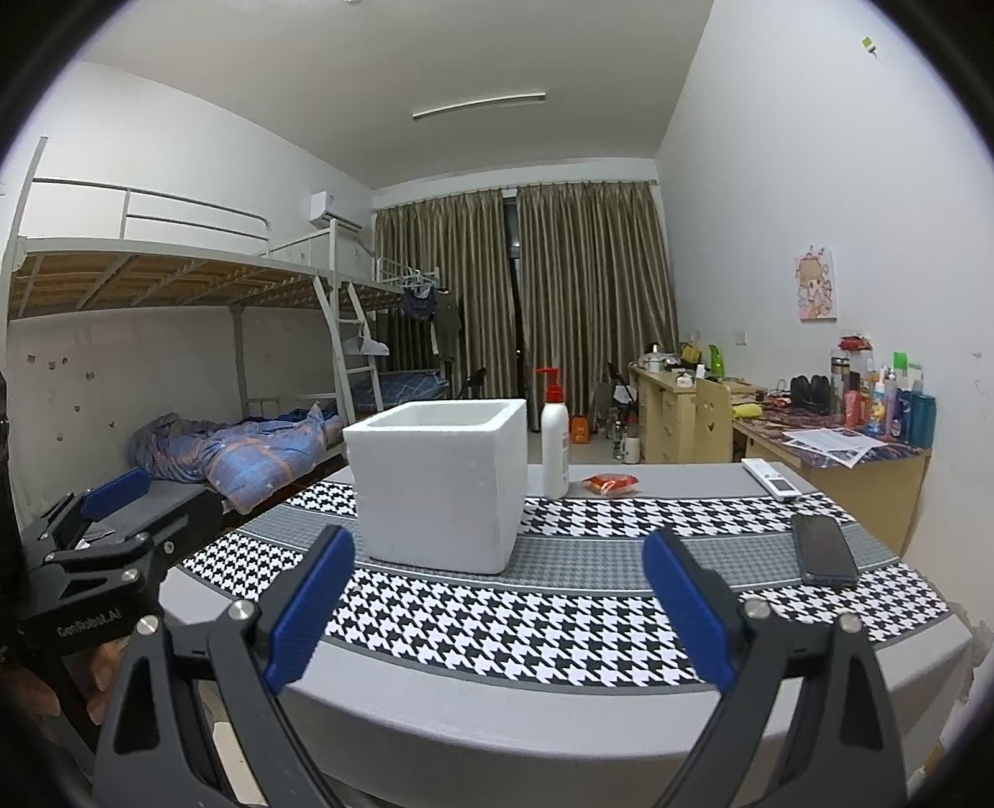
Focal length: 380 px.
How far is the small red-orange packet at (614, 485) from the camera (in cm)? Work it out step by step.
True size ~ 8.3 cm
Endpoints: (584, 485), (636, 485)
Size in the image = 636 - 584 = 52 px
Depth = focal length * true size / size in the image = 380 * 8.3 / 52 = 60.7 cm
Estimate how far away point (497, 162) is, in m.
3.563
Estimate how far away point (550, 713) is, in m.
0.202
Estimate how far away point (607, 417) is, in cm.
360.0
